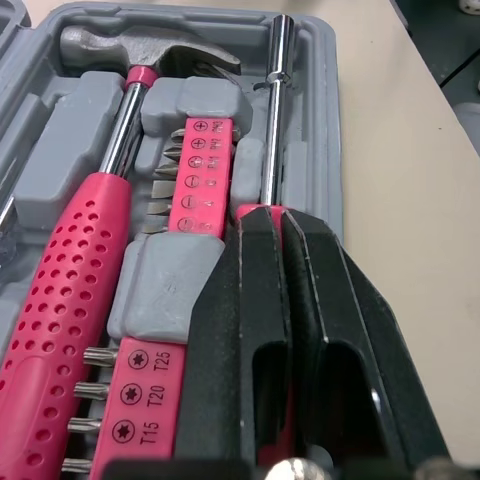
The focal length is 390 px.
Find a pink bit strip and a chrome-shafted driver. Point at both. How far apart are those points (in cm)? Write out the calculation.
Pink bit strip: pixel (204, 170), depth: about 11.6 cm
Chrome-shafted driver: pixel (274, 111), depth: about 13.2 cm
Offset across the image: about 3.1 cm
Depth offset = 13.2 - 11.6 = 1.6 cm
Straight-line distance = sqrt(offset across the image^2 + depth offset^2) = sqrt(3.1^2 + 1.6^2) = 3.5 cm
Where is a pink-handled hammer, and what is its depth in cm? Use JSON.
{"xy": [55, 291], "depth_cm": 9.5}
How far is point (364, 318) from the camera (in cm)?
6.2
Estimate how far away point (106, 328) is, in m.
0.102
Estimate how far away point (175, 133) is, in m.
0.131
